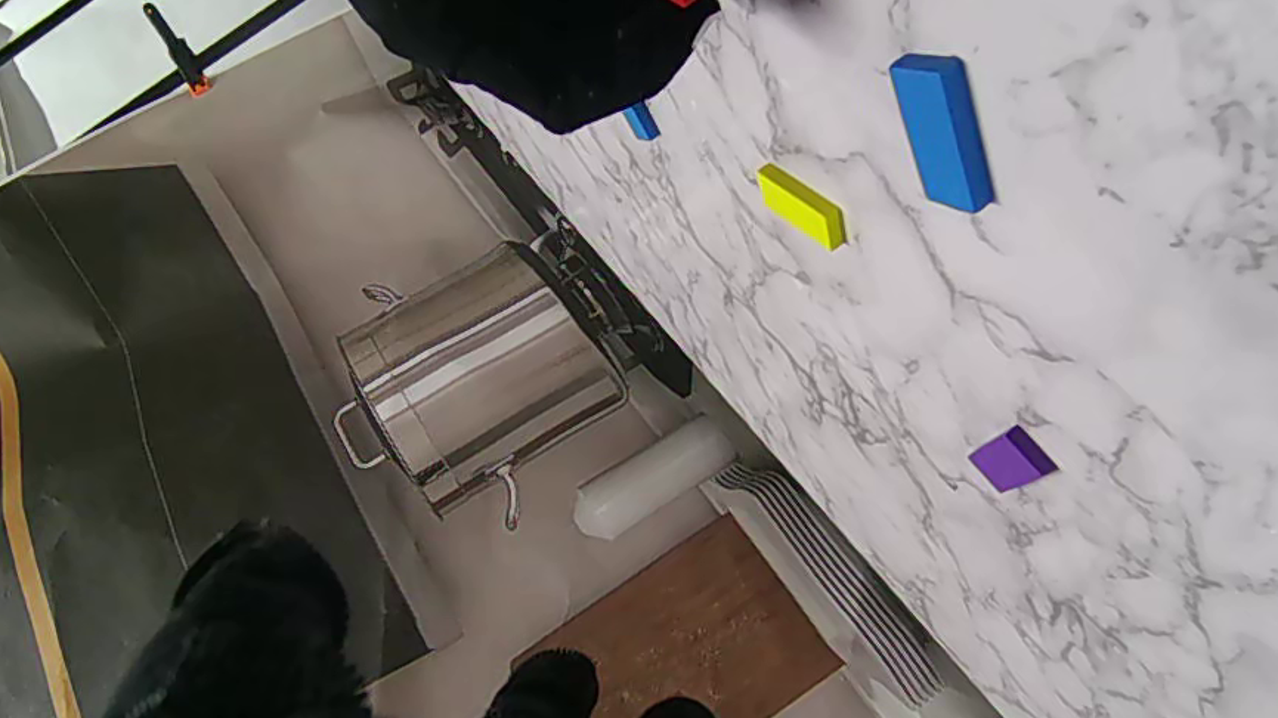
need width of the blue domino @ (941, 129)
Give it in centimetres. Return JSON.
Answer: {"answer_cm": 1.9}
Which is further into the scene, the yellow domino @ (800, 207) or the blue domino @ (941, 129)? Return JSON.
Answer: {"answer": "yellow domino"}
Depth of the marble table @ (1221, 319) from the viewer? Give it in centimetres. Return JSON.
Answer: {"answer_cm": 18.0}
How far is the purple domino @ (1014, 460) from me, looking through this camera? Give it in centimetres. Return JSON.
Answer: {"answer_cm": 30.3}
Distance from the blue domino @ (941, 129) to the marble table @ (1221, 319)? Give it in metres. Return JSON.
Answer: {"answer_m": 0.080}
